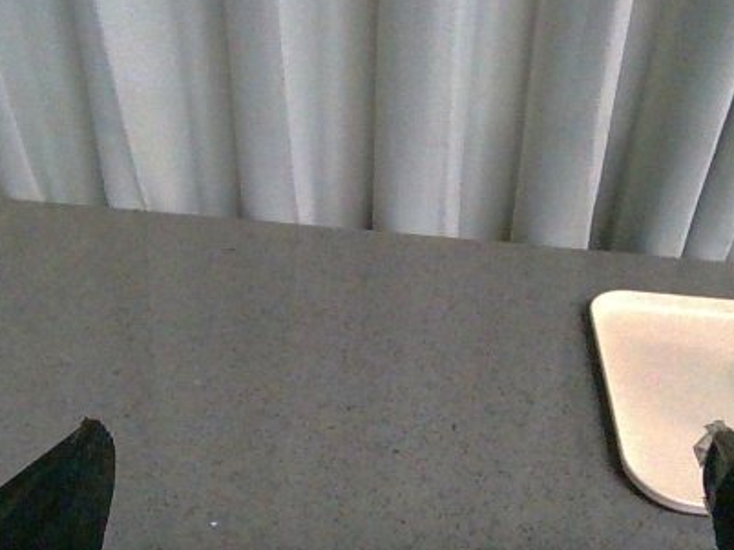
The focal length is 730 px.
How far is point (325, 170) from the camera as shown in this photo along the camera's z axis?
71.0 cm

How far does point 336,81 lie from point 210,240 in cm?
18.9

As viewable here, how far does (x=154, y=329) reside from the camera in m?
0.549

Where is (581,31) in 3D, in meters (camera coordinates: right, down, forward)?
(0.164, -0.186, 0.569)

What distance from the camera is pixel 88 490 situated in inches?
3.47

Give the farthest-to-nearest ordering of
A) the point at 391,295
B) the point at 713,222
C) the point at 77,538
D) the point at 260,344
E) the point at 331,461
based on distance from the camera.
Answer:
1. the point at 713,222
2. the point at 391,295
3. the point at 260,344
4. the point at 331,461
5. the point at 77,538

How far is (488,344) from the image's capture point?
546 mm

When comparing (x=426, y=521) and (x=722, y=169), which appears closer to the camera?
(x=426, y=521)

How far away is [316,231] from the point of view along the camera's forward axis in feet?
2.354

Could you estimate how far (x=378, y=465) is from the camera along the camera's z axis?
429 millimetres

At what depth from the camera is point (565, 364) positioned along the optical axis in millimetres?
528

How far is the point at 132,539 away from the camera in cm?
37.2

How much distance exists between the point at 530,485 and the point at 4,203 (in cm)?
61.4

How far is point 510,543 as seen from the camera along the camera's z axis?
0.382 metres

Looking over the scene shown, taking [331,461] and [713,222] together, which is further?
[713,222]

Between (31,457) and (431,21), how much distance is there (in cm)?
43.2

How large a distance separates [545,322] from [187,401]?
28.2 cm

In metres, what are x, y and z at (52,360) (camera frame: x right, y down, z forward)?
(-0.226, 0.062, 0.510)

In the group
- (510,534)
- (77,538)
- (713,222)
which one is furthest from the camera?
(713,222)

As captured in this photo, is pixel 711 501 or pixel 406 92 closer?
pixel 711 501

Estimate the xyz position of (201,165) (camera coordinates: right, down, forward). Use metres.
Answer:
(-0.166, -0.109, 0.729)

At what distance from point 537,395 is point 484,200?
10.07 inches

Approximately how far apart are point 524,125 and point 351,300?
0.219m
